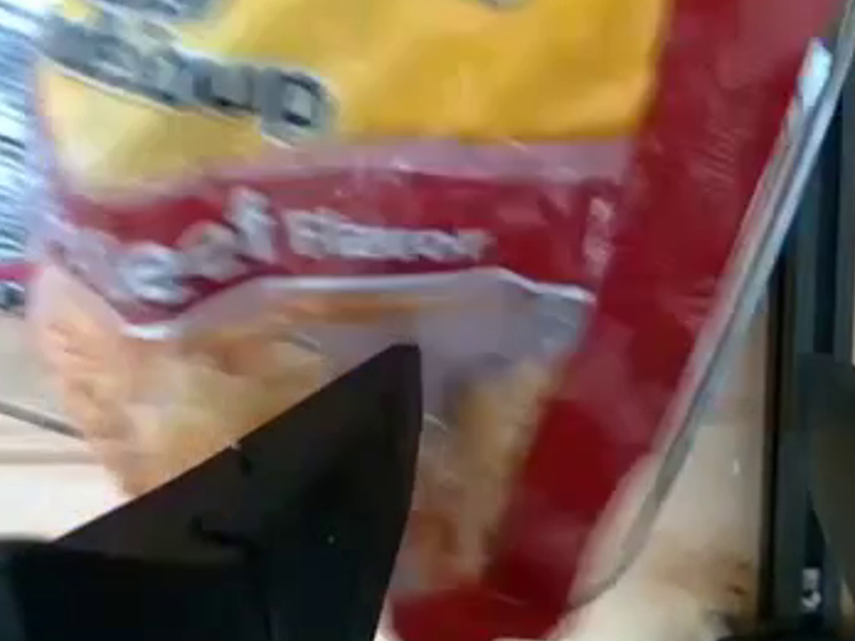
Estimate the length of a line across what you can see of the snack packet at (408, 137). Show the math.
Actual span ≈ 12.3 cm
Opposite edges: (60, 9), (735, 259)
Apparent span = √((735 - 60)² + (259 - 9)²) = 720 px
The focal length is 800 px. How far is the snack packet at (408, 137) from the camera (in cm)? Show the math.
Distance from the camera = focal length × actual span / apparent span = 800 × 12.3 / 720 = 13.7 cm
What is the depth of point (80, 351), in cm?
13.5
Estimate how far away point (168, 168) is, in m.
0.13
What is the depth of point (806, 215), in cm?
24.7
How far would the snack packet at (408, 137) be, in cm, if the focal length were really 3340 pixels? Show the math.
Distance from the camera = focal length × actual span / apparent span = 3340 × 12.3 / 720 = 57.1 cm
